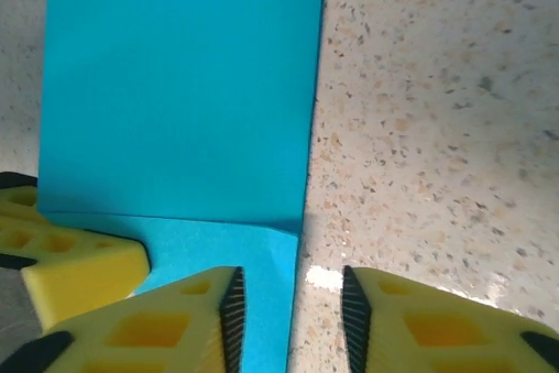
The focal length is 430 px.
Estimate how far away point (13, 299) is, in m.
0.129
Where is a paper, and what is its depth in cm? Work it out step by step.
Location: (182, 45)
Edges: (40, 152), (306, 170)
Size in the image = √((306 - 40)² + (170 - 152)²) = 267 px
Real size ≈ 9.3 cm
Depth = focal length · real size / size in the image = 430 · 9.3 / 267 = 15.0 cm
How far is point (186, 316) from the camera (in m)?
0.068
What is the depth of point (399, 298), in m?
0.073
